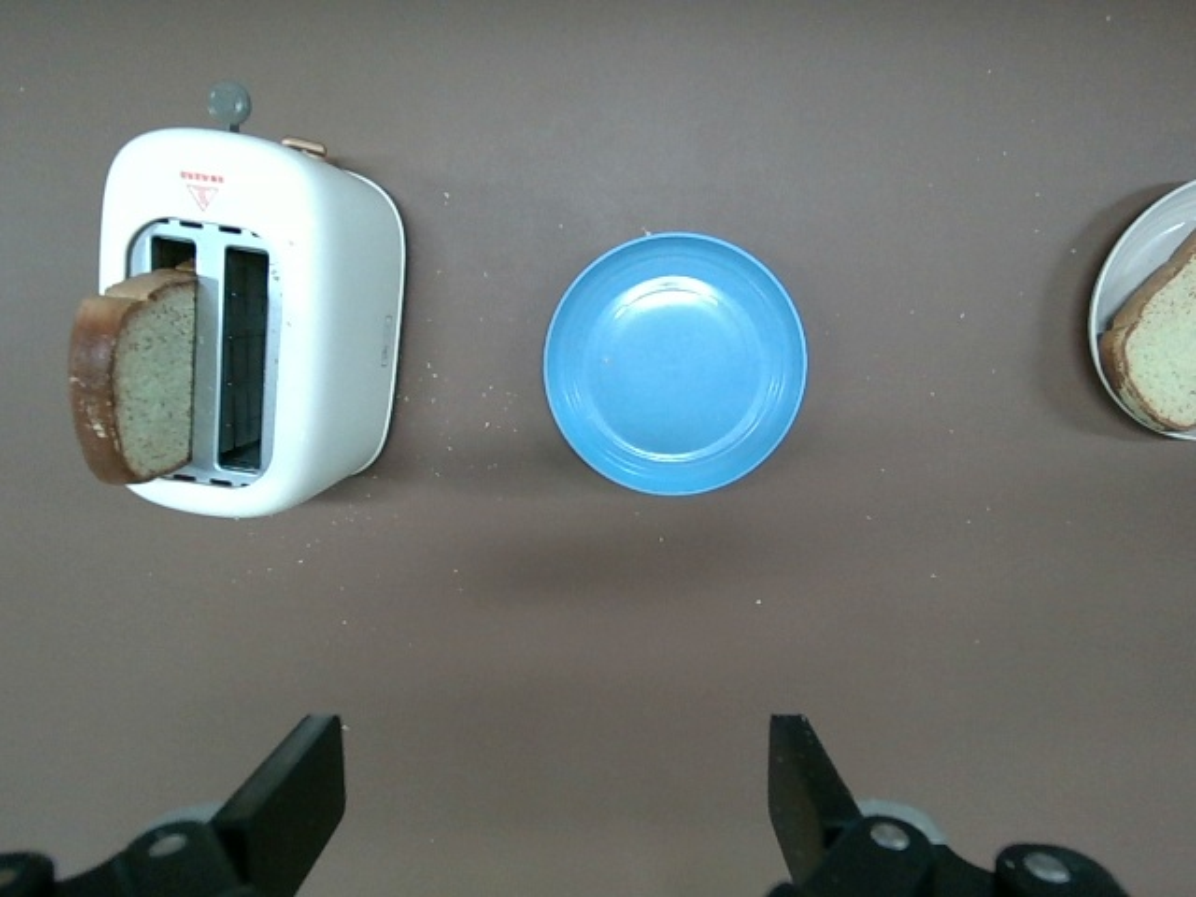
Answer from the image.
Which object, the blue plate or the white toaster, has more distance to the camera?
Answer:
The blue plate.
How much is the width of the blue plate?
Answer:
Around 0.199 m.
